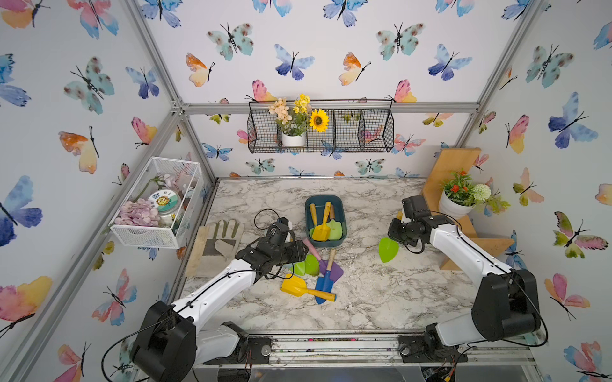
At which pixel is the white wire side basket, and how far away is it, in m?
(160, 207), 0.654 m
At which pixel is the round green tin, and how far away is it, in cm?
(165, 201), 66.7 cm
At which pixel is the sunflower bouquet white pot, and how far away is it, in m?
(293, 118), 0.879 m
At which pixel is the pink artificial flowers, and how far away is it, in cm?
(149, 217), 61.2 cm
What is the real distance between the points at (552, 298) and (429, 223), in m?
0.434
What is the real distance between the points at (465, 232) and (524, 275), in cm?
53.8
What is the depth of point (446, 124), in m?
1.035
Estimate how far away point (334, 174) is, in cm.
126.9
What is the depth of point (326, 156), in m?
1.175
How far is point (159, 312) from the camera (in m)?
0.419
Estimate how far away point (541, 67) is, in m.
0.710
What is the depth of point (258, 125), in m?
0.990
